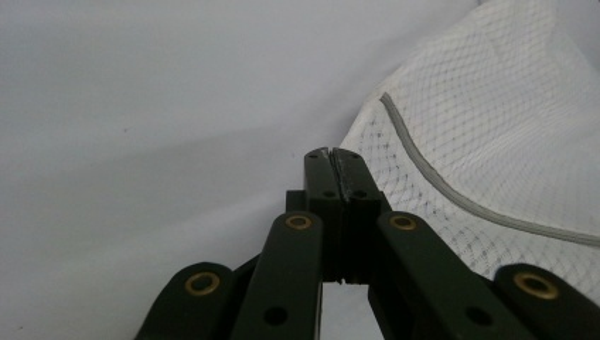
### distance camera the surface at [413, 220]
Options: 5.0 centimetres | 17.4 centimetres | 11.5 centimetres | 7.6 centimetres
7.6 centimetres

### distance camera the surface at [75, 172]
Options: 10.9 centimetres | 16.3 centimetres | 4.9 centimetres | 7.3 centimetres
10.9 centimetres

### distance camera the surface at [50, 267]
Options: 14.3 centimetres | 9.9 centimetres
9.9 centimetres

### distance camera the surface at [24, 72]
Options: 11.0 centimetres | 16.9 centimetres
11.0 centimetres

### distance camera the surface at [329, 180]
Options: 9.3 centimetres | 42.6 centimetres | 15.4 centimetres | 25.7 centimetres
9.3 centimetres

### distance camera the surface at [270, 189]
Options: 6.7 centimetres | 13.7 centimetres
13.7 centimetres

